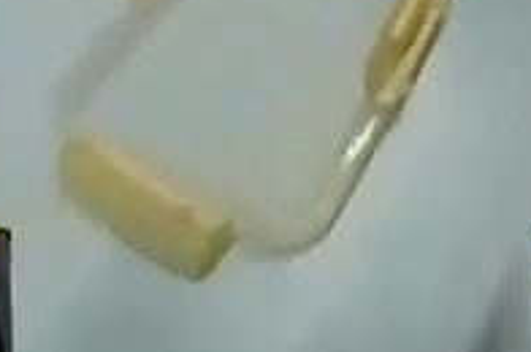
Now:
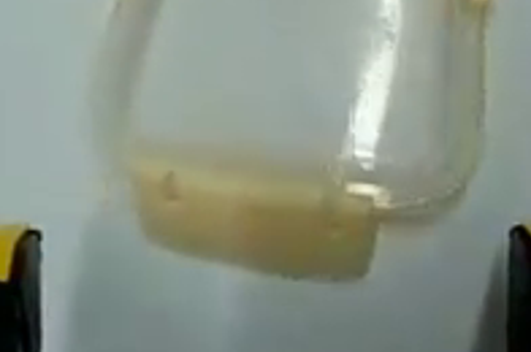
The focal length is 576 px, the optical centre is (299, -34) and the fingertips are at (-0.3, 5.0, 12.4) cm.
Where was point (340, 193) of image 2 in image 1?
[212, 209]
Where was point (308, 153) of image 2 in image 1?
[203, 173]
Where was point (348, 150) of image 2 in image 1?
[234, 180]
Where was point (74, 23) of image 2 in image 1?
[78, 21]
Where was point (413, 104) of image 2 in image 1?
[298, 163]
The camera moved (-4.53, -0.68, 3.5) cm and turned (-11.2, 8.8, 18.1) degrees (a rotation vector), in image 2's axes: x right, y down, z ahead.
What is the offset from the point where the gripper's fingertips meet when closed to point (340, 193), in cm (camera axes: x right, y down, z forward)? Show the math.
Same point in image 1: (212, 209)
Lens distortion: noticeable, but triangulation still works here
Corrected for the turn = (212, 209) rotated by (11.2, -8.8, -18.1) degrees = (189, 118)
Shift in x = 189 - 340 = -151 px
Pixels from centre = 189 - 299 = -110 px
Depth = (focal length * move right - pixels from centre * move ahead) / shift = (576 * (-4.53) - (-110) * 3.5) / (-151) = (-2609.28 - (-385)) / (-151) = -2224.28 / (-151) = 14.7 cm
Right of the camera ~ 1.1 cm
Down from the camera ~ 6.1 cm
From the fingertips = (right, down, depth) - fingertips = (1.1, 6.1, 14.7) - (-0.3, 5.0, 12.4) = (1.4, 1.1, 2.3) cm
Between the fingers? no
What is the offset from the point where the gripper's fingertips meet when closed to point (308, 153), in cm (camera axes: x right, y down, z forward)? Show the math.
Same point in image 1: (203, 173)
Lens distortion: noticeable, but triangulation still works here
Corrected for the turn = (203, 173) rotated by (11.2, -8.8, -18.1) degrees = (169, 91)
Shift in x = 169 - 308 = -139 px
Pixels from centre = 169 - 299 = -130 px
Depth = (focal length * move right - pixels from centre * move ahead) / shift = (576 * (-4.53) - (-130) * 3.5) / (-139) = (-2609.28 - (-455)) / (-139) = -2154.28 / (-139) = 15.5 cm
Right of the camera ~ 0.2 cm
Down from the camera ~ 5.2 cm
From the fingertips = (right, down, depth) - fingertips = (0.2, 5.2, 15.5) - (-0.3, 5.0, 12.4) = (0.5, 0.2, 3.1) cm
Between the fingers? no
